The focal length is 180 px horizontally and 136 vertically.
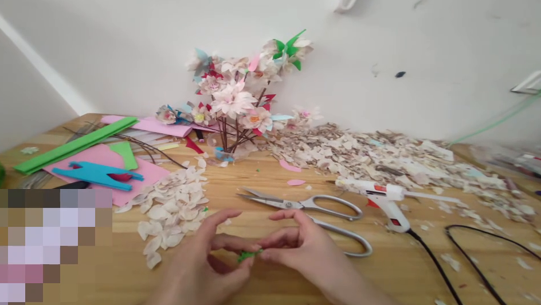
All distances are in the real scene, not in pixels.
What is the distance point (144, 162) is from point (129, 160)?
0.093 feet

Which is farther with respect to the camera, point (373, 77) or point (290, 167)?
point (373, 77)

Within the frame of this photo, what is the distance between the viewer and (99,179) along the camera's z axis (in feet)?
0.96

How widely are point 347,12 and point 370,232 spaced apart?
0.57 metres

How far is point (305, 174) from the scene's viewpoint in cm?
44.5

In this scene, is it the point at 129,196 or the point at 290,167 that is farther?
the point at 290,167

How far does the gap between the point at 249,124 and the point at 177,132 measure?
211 mm

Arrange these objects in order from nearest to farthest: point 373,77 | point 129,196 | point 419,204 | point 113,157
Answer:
point 129,196
point 113,157
point 419,204
point 373,77

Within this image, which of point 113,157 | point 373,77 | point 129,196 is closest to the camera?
point 129,196

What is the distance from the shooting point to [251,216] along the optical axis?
1.040 ft

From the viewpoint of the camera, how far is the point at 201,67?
1.256 feet

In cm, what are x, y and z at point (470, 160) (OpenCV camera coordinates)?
(59.8, 2.4, 66.3)

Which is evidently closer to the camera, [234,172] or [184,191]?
[184,191]

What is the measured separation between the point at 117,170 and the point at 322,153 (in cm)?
45.4

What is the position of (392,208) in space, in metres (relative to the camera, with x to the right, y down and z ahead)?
(0.196, 0.118, 0.353)

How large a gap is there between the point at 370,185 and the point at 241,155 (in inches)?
10.47

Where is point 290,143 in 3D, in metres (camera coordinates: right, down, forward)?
(0.053, -0.036, 0.531)

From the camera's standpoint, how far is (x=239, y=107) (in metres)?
0.32

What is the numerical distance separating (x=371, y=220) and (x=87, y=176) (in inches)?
20.26

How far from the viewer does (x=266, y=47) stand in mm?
376

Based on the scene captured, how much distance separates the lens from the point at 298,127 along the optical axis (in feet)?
1.47

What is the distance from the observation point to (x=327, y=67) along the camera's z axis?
18.10 inches

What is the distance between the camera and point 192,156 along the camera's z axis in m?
0.41
